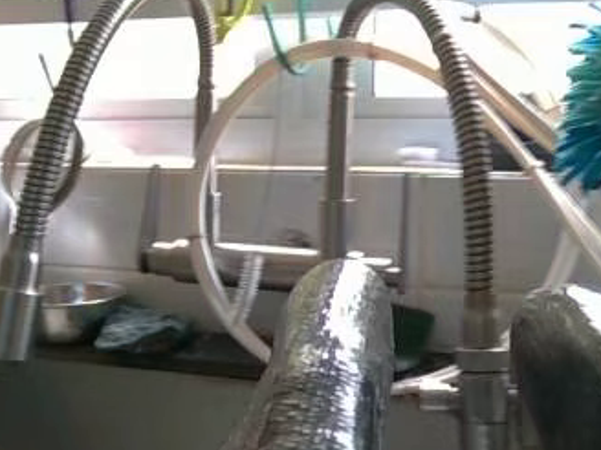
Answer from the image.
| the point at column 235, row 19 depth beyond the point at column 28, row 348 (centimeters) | 16.3 |
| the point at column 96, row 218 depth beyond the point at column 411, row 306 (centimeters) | 9.0 |
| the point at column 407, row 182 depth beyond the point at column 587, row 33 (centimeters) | 15.0 |
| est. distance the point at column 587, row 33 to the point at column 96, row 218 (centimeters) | 38.9 |
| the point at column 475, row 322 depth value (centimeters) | 31.7 |
